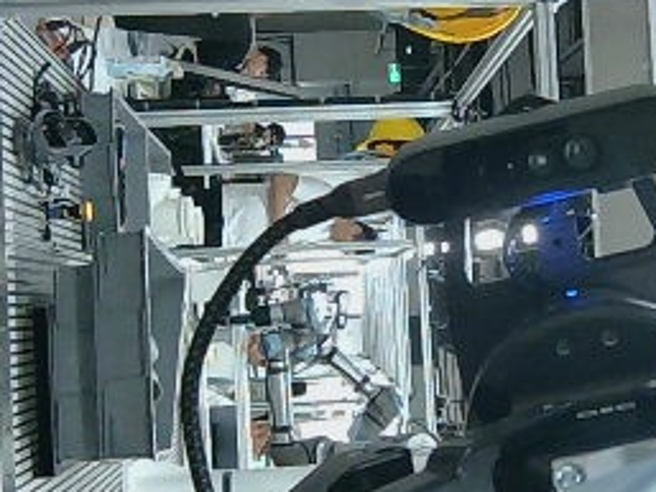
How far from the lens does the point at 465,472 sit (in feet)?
0.821

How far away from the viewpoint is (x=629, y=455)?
258mm

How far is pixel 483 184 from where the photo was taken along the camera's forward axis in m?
0.303

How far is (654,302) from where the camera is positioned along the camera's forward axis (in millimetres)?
269

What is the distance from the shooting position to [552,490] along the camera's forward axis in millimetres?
255

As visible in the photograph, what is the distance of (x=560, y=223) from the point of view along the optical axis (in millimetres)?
292

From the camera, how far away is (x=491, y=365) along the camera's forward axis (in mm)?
266

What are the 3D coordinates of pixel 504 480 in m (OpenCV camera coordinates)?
(0.038, 0.051, 0.254)

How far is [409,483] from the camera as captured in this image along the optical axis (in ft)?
0.821

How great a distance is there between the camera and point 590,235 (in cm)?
29.4
